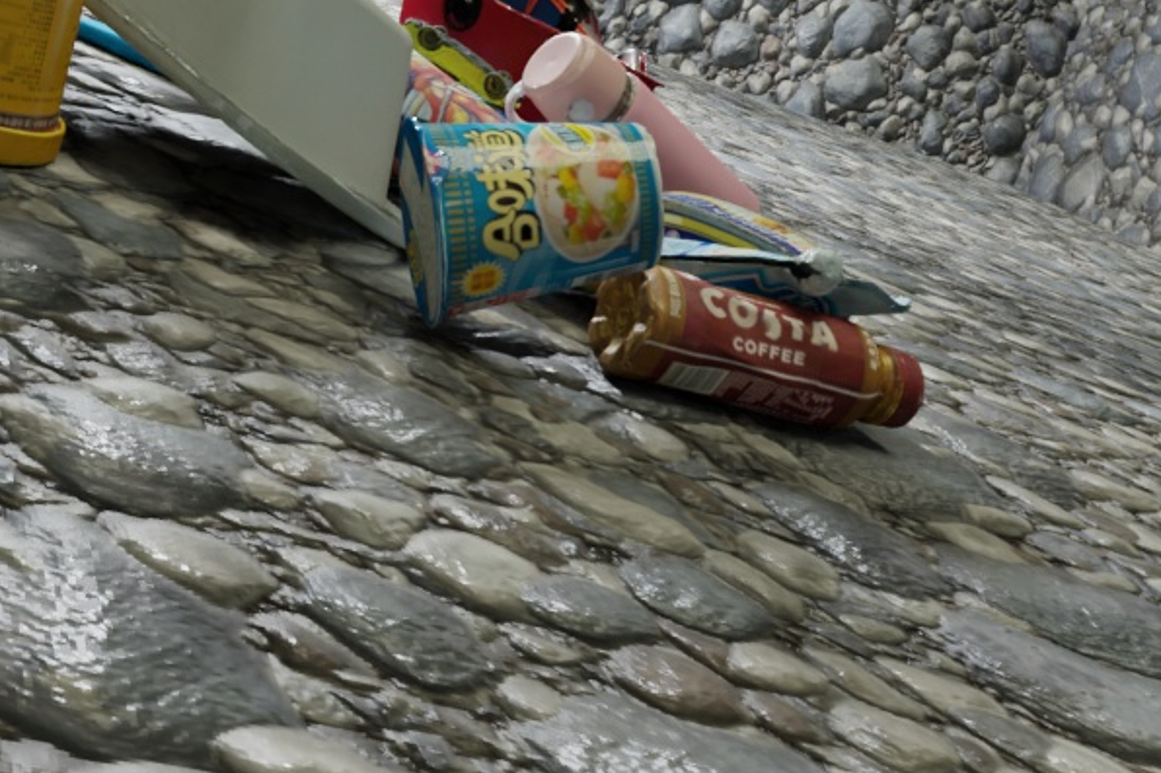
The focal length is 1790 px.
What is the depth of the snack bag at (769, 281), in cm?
95.5
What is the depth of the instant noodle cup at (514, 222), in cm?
82.8
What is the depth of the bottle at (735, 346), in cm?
88.8
